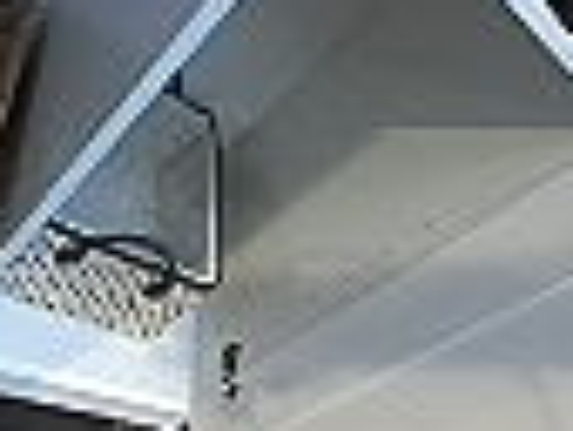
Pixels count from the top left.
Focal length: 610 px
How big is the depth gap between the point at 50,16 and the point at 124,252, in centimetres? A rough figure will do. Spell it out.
Seventeen centimetres

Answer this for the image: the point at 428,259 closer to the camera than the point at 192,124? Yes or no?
Yes

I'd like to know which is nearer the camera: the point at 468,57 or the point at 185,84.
The point at 468,57

